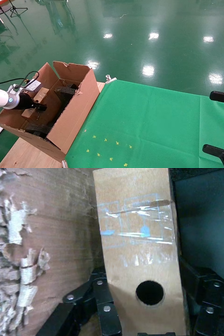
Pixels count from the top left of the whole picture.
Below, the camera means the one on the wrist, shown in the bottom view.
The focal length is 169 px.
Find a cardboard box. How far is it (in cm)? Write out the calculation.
Location: (140, 259)
Edges: (103, 254), (176, 246)
Span in the image = sqrt((176 - 103)^2 + (254 - 246)^2) = 73 px
Physical span ≈ 5.5 cm
Depth = focal length * physical span / span in the image = 169 * 5.5 / 73 = 12.7 cm
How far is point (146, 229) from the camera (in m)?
0.123
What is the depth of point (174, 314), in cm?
12.2
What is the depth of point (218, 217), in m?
0.218
